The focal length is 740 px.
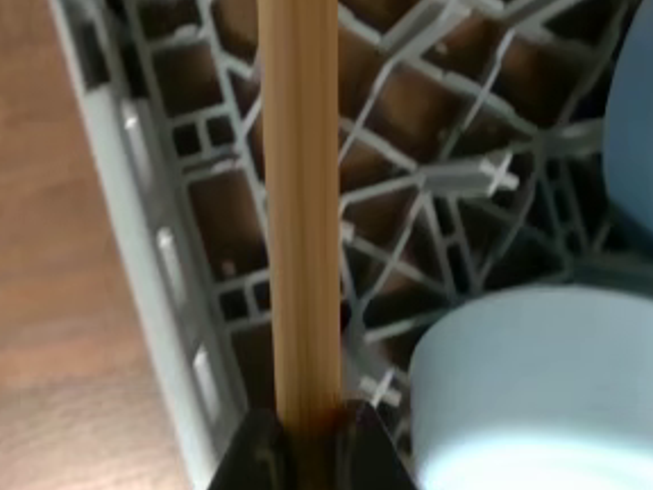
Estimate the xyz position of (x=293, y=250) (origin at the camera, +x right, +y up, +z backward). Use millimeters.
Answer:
(-4, -1, -83)

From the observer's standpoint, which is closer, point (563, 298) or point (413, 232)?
point (563, 298)

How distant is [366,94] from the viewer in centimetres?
29.7

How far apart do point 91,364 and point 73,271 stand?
0.127 feet

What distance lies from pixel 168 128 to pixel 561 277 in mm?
169

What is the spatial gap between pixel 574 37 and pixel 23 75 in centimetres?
22.6

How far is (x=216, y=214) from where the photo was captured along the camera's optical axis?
0.294 metres

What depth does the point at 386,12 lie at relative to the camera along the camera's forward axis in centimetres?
30.3

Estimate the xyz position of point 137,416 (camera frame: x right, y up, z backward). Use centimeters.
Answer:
(-7.8, -7.0, -30.6)

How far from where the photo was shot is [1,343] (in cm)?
29.8

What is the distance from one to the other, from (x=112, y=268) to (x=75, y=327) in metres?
0.028

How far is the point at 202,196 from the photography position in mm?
293

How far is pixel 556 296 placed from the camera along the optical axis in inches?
8.78

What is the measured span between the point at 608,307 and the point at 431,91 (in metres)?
0.125

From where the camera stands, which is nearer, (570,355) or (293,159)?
(293,159)

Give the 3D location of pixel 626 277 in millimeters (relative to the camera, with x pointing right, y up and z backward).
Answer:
(107, -11, -264)

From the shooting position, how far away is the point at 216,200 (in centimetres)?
29.4

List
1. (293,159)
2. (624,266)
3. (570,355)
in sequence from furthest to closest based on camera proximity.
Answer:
(624,266), (570,355), (293,159)

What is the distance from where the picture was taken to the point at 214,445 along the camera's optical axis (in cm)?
21.4

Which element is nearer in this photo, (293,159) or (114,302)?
(293,159)

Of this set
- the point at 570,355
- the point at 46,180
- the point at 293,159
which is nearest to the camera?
the point at 293,159

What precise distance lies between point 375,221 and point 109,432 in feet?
0.456

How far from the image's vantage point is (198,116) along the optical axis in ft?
0.931
